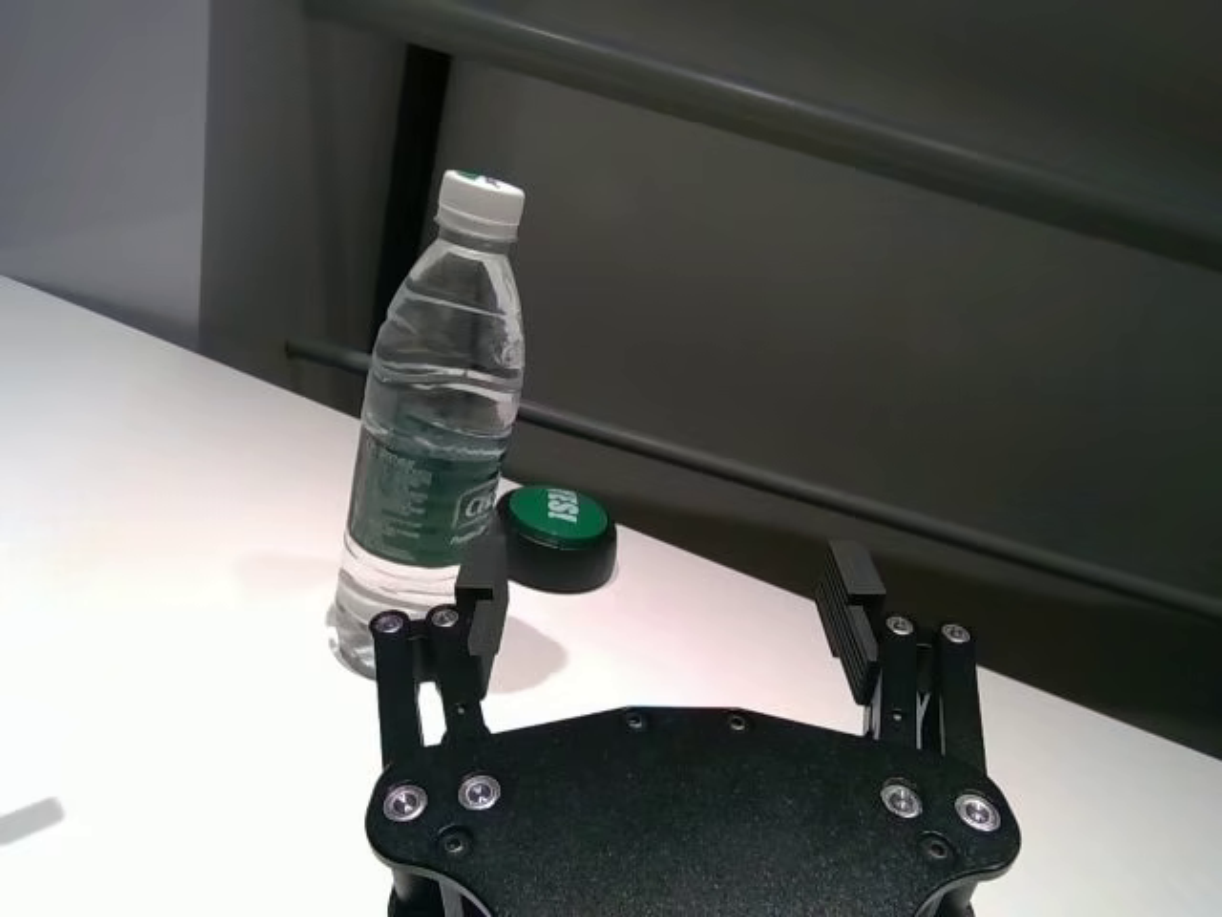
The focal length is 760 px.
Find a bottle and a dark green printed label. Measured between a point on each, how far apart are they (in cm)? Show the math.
Bottle: at (443, 386), depth ~ 27.8 cm
Dark green printed label: at (417, 507), depth ~ 29.6 cm
Offset in the image plane ~ 4.8 cm
Depth offset = 29.6 - 27.8 = 1.8 cm
Straight-line distance = sqrt(offset in the image plane**2 + depth offset**2) = sqrt(4.8**2 + 1.8**2) = 5.1 cm
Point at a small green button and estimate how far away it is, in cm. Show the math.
Pixel: (562, 516)
Opposite edges: (508, 504), (606, 528)
Size in the image = sqrt((606 - 508)**2 + (528 - 504)**2) = 101 px
Physical size ~ 6.2 cm
Distance = focal length * physical size / size in the image = 760 * 6.2 / 101 = 46.7 cm
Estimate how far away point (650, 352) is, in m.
0.980
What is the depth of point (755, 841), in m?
0.096
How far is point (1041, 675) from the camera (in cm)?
107.6
